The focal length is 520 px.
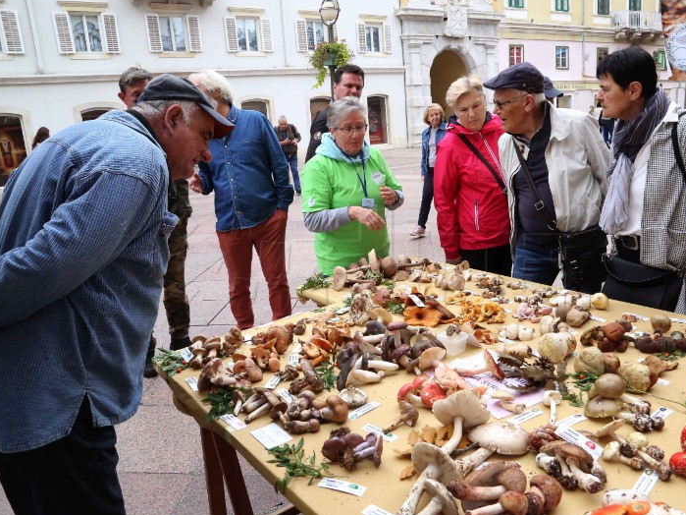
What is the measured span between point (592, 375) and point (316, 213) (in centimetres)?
186

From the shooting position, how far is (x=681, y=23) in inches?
228

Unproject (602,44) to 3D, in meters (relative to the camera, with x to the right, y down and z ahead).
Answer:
(14.12, -11.58, 27.90)

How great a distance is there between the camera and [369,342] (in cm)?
205

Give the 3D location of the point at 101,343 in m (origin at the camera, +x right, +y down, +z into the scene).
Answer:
(-0.68, 0.24, 1.47)

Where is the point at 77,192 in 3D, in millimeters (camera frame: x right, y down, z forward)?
(-672, -165, 1326)

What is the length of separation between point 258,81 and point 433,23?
8.65 m

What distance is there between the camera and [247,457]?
1544 millimetres

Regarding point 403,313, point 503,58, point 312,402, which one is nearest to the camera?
point 312,402

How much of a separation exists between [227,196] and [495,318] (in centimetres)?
224

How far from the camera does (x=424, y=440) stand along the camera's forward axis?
1.43 metres

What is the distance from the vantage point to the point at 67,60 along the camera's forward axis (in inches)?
682

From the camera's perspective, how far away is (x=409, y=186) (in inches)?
465

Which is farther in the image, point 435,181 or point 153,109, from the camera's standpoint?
point 435,181

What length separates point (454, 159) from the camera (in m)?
3.29

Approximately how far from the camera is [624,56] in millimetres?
2374

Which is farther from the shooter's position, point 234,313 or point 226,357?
point 234,313

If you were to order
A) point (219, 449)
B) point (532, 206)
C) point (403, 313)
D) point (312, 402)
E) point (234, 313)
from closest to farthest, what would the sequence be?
1. point (312, 402)
2. point (219, 449)
3. point (403, 313)
4. point (532, 206)
5. point (234, 313)

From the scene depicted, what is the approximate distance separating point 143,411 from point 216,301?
2073 millimetres

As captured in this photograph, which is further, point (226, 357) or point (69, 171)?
point (226, 357)

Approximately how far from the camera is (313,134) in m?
5.18

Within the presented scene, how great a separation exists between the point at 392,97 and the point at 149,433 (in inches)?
847

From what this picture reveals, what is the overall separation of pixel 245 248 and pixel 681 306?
110 inches
